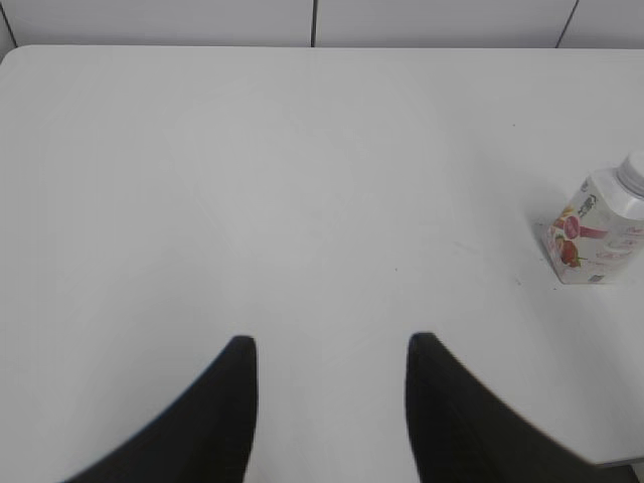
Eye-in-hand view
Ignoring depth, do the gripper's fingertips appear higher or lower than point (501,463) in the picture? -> Higher
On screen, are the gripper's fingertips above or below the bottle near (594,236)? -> Below
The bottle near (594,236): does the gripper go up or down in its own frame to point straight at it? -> Down
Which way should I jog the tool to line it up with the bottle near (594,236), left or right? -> Right
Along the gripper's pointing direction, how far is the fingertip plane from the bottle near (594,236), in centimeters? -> 26.0cm
